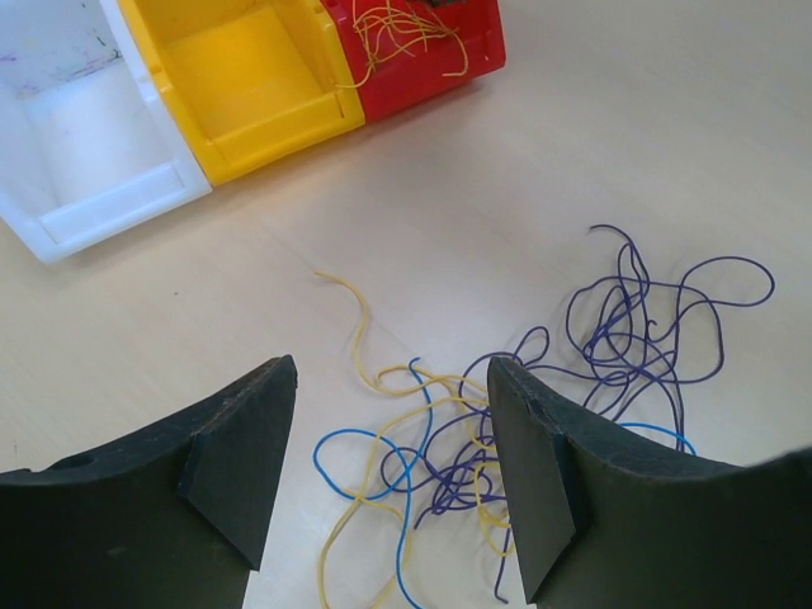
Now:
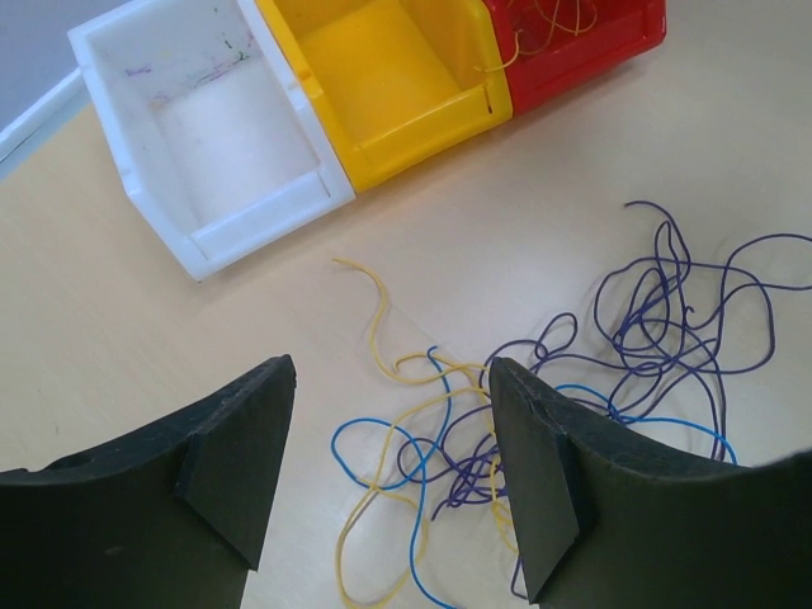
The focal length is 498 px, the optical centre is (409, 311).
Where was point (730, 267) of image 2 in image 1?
[683, 285]
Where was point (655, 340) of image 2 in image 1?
[620, 352]
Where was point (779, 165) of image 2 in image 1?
[721, 197]
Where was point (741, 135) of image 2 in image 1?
[689, 169]
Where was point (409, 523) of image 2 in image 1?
[393, 532]
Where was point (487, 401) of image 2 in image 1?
[467, 410]
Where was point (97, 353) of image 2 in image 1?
[63, 365]
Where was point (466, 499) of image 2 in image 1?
[450, 505]
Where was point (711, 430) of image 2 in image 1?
[676, 435]
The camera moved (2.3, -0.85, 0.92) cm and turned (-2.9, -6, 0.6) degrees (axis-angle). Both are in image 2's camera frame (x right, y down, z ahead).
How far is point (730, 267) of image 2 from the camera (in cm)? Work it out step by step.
Same point in image 1: (683, 285)
Lens distortion: small
Without the rotation = (683, 285) rotated by (2.9, 6, -0.6) degrees = (756, 254)
Shift in x = 756 - 730 = 26 px
Pixels from centre = 756 - 409 = 347 px
Depth = (focal length × move right - pixels from centre × move ahead) / shift = (498 × 2.3 - 347 × 0.92) / 26 = (1145.4 - 319.24) / 26 = 826.16 / 26 = 31.8 cm
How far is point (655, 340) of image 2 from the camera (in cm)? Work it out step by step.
Same point in image 1: (620, 352)
Lens distortion: small
Without the rotation = (620, 352) rotated by (2.9, 6, -0.6) degrees = (684, 326)
Shift in x = 684 - 655 = 29 px
Pixels from centre = 684 - 409 = 275 px
Depth = (focal length × move right - pixels from centre × move ahead) / shift = (498 × 2.3 - 275 × 0.92) / 29 = (1145.4 - 253) / 29 = 892.4 / 29 = 30.8 cm
